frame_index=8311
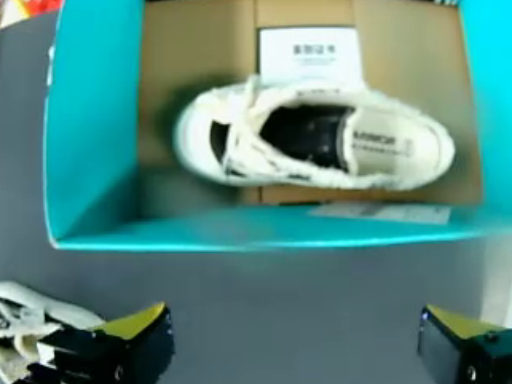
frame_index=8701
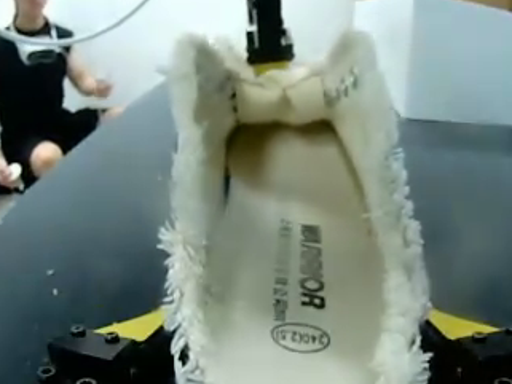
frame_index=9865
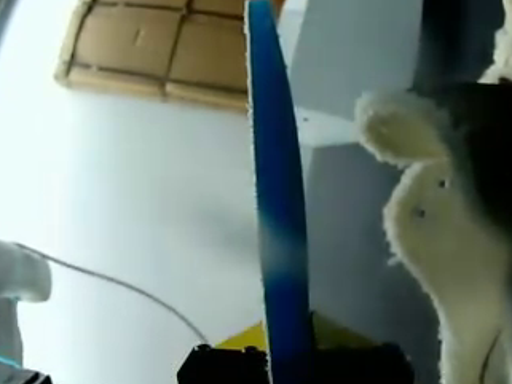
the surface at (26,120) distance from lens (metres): 1.475
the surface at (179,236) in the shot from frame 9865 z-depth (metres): 1.577
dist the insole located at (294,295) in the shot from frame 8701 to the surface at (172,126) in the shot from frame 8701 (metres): 0.285
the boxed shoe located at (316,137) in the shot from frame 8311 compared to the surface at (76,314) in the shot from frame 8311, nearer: boxed shoe located at (316,137) in the shot from frame 8311
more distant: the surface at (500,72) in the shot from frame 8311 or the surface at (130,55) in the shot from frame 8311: surface at (130,55) in the shot from frame 8311
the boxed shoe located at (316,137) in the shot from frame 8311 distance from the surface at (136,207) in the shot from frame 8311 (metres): 0.206
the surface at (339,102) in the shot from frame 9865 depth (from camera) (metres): 0.335
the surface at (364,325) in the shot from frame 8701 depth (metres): 0.097
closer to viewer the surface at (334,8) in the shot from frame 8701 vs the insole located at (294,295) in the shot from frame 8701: insole located at (294,295) in the shot from frame 8701
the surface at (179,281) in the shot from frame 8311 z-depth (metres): 0.361
